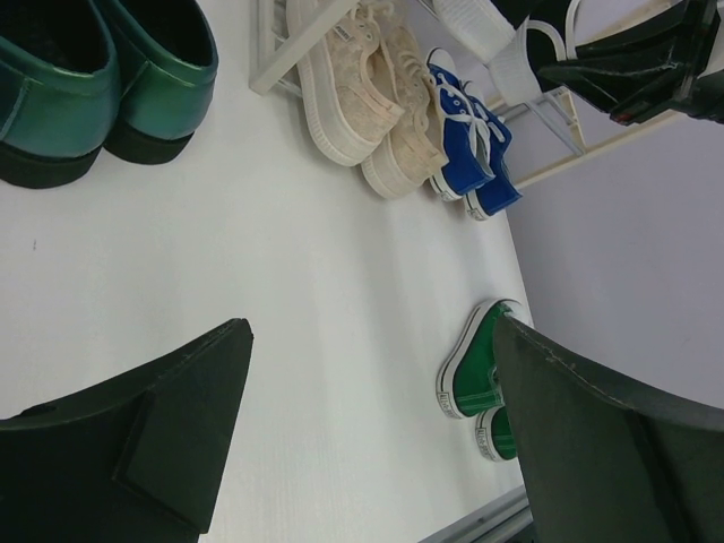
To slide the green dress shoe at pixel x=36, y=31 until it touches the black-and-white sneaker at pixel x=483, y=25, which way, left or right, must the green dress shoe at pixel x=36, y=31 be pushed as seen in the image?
Right.
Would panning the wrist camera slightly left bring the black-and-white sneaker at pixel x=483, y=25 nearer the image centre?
No.
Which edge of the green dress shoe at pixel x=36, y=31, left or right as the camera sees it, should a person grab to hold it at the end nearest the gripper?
Right.
